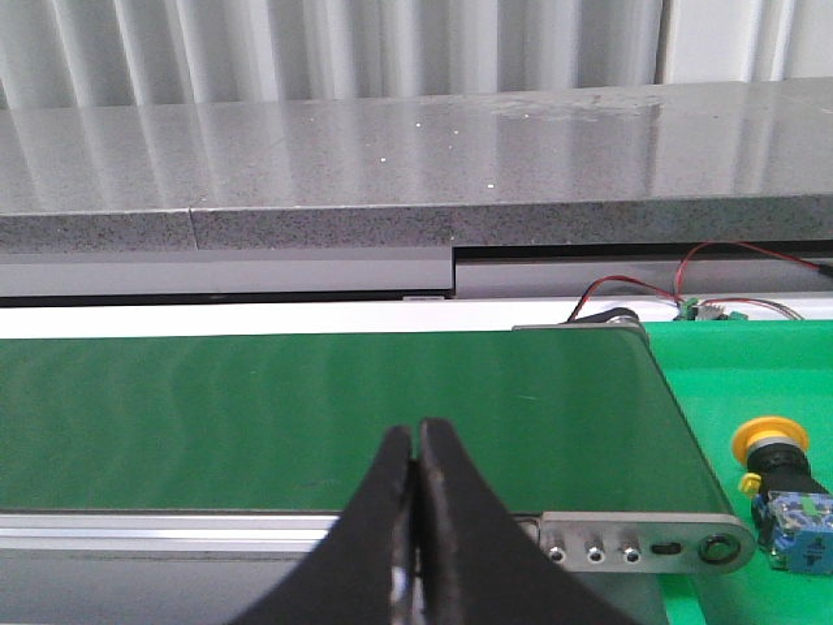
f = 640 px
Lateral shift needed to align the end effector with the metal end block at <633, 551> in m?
0.081 metres to the right
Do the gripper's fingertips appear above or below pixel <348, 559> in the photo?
Above
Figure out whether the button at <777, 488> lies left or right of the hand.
Right
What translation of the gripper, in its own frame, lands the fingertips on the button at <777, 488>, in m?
0.175 metres to the right, 0.128 metres down and 0.167 metres forward
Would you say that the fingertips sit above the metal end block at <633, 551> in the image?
Yes
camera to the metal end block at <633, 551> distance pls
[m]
About 0.248 metres
